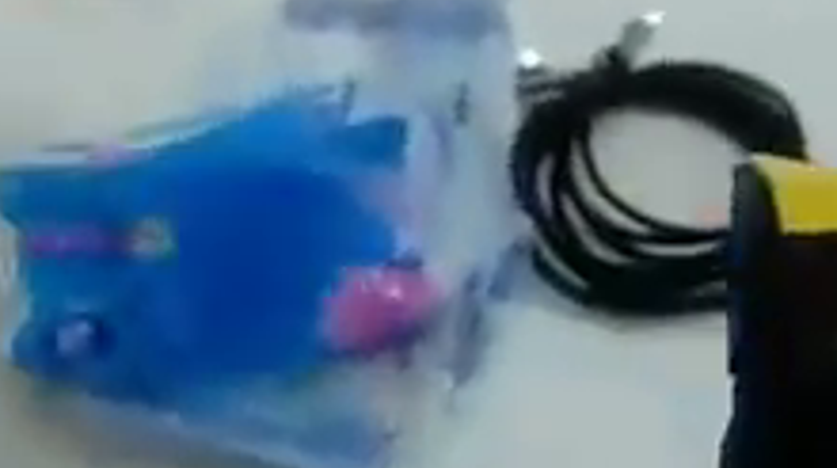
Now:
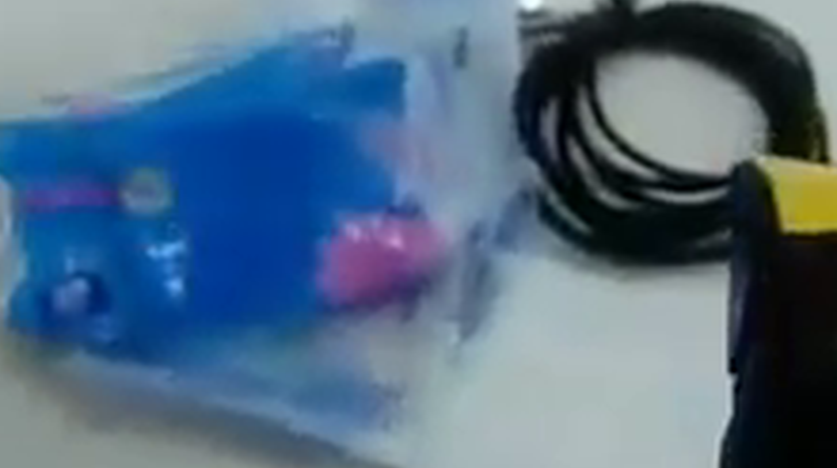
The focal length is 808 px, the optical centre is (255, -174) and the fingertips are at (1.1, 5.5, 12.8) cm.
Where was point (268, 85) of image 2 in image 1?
[271, 139]
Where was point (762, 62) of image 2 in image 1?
[758, 122]
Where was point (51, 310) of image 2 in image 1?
[55, 351]
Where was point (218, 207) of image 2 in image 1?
[222, 256]
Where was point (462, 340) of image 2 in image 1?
[456, 387]
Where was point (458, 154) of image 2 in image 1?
[456, 207]
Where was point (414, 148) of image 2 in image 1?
[415, 202]
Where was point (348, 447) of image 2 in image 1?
out of view
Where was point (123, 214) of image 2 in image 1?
[128, 260]
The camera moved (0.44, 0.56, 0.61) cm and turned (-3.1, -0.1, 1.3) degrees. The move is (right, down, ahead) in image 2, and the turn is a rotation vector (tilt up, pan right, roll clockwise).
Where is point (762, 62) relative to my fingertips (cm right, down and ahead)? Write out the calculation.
Match in image 1: (758, 122)
Lens distortion: too large to triangulate
Estimated depth ~ 23.3 cm
Right of the camera ~ 17.7 cm
Down from the camera ~ 8.3 cm
Offset = (right, down, depth) - fingertips = (17.7, 8.3, 23.3) - (1.1, 5.5, 12.8) = (16.6, 2.8, 10.5) cm
Would the fingertips close on that exact spot? no
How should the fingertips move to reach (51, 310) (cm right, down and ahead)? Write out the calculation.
Match in image 1: (55, 351)
Lens distortion: large, but it mostly cancels out here
With the camera's turn undone = (55, 351) rotated by (3.1, 0.1, -1.3) degrees = (74, 295)
Parallax in x = 74 - 51 = 23 px
Pixels from centre = 74 - 255 = -181 px
Depth = (focal length * move right - pixels from centre * move ahead) / parallax = (808 * 0.44 - (-181) * 0.61) / 23 = (355.52 - (-110.41)) / 23 = 465.93 / 23 = 20.3 cm
Right of the camera ~ -6.1 cm
Down from the camera ~ 14.4 cm
Offset = (right, down, depth) - fingertips = (-6.1, 14.4, 20.3) - (1.1, 5.5, 12.8) = (-7.2, 8.9, 7.5) cm
Would the fingertips close on that exact spot? no
